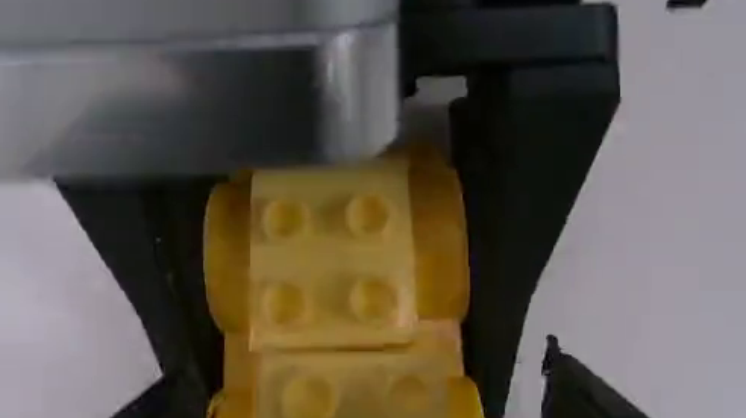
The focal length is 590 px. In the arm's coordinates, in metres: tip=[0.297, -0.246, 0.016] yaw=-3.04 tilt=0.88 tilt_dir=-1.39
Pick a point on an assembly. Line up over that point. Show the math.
Assembly: pixel (340, 262)
Going straight down, the gripper lands at: (378, 392)
Error right in the image ≈ -0.006 m
Error up in the image ≈ 0.021 m
Image right, in the arm's axes = (cos(yaw), sin(yaw)) = (cos(-3.04), sin(-3.04)) = (-0.995, -0.101)
Image up, in the arm's axes = (-sin(yaw), cos(yaw)) = (0.101, -0.995)
Move = error right · image right + error up · image up = -0.006 · (-0.995, -0.101) + 0.021 · (0.101, -0.995) = (0.008, -0.020) m
Target = tip + move = (0.297, -0.246) + (0.008, -0.020) = (0.305, -0.266) m
Length of the move = √(0.008² + (-0.020)²) = 0.022 m
Lined up before moving (within 0.02 m)? 0.022 ≥ 0.02, so no
